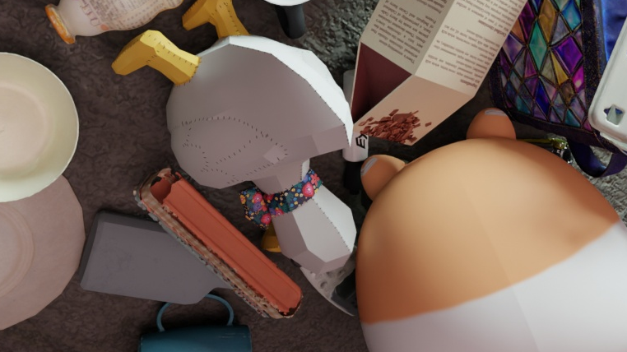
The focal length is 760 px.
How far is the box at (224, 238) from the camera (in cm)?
68.1
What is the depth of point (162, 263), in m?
0.684
